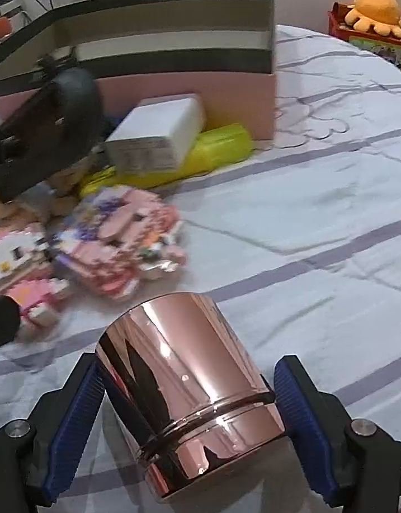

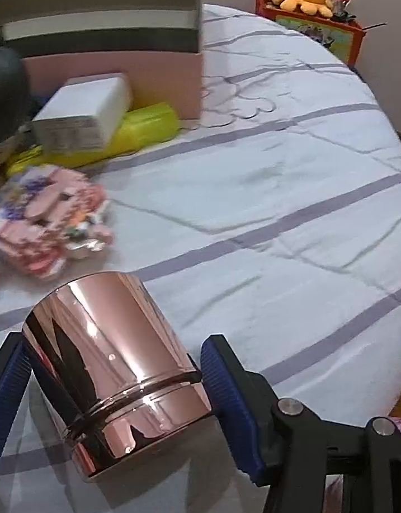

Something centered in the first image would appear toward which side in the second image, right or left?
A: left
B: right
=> A
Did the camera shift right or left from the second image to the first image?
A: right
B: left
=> B
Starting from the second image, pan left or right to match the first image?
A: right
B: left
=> B
